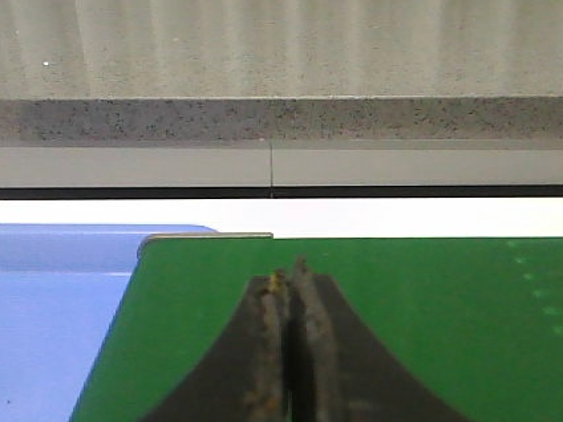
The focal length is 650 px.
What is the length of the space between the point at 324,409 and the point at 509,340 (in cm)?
25.1

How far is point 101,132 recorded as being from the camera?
1.836 feet

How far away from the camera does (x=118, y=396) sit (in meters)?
0.280

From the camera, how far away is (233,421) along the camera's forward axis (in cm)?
7.2

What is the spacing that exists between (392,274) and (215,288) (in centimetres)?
9.5

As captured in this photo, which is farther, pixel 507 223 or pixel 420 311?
pixel 507 223

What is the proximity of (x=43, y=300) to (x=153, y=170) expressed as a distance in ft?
0.570

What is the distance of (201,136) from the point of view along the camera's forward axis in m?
0.558

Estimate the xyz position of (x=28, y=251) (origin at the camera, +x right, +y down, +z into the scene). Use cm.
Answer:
(-18.2, 2.9, 47.4)

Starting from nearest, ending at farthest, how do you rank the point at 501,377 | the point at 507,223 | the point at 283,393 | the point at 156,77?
the point at 283,393 → the point at 501,377 → the point at 507,223 → the point at 156,77

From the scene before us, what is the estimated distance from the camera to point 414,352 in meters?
0.299

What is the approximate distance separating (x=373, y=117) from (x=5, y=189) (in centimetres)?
33.7

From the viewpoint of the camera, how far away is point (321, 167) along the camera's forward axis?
580 mm

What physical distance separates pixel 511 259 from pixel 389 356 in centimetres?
29.6

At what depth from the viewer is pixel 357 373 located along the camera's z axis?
0.083m

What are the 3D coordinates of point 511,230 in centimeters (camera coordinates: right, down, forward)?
(18.3, 1.5, 52.1)

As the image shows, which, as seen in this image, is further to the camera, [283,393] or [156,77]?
[156,77]

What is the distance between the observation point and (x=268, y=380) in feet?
0.269

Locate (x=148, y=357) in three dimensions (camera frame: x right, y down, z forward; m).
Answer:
(-0.060, 0.066, 0.300)

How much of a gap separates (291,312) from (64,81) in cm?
53.5

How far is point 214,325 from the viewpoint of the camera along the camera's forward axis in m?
0.327

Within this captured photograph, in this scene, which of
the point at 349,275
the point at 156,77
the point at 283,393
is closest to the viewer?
the point at 283,393

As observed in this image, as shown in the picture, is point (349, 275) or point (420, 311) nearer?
point (420, 311)
